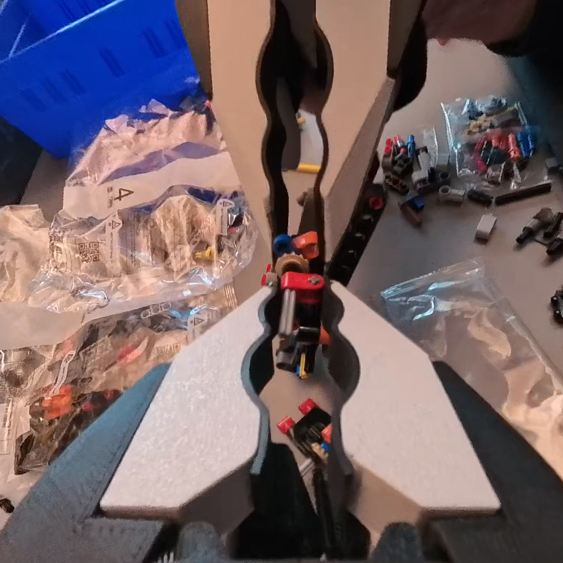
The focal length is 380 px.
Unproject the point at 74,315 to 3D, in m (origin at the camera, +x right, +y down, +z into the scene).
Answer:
(-0.155, 0.029, 0.299)

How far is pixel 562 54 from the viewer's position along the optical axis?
0.823 ft

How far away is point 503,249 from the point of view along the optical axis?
0.736 feet

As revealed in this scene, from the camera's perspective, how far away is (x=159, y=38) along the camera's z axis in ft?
1.288

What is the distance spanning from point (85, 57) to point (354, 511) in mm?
457

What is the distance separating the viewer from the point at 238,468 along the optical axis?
0.215 ft

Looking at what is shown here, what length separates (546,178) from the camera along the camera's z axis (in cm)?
24.0

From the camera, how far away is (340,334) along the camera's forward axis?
0.103 m

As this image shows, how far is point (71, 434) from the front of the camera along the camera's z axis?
244 mm

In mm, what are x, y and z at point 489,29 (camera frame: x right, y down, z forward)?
(124, -144, 237)

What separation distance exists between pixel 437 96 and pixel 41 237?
351 millimetres

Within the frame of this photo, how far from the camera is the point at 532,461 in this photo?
0.064 meters

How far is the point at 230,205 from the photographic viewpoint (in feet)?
1.039

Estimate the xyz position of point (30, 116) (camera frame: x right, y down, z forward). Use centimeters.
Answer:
(-25.7, -16.5, 44.2)
